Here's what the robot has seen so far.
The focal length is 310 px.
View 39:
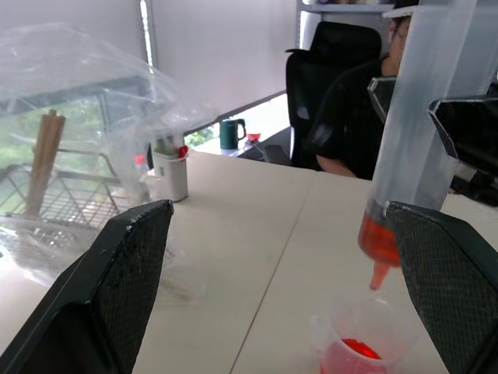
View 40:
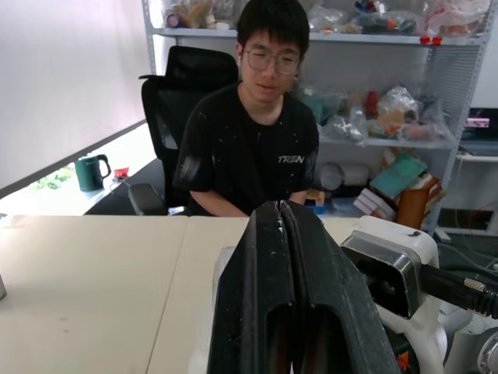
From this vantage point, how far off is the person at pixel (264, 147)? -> Depth: 0.88 m.
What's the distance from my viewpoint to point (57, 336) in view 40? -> Close to 0.37 m.
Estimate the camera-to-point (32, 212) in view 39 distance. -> Approximately 0.32 m.
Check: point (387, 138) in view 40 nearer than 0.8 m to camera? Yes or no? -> no
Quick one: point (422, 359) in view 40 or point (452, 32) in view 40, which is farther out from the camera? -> I think point (452, 32) in view 40.
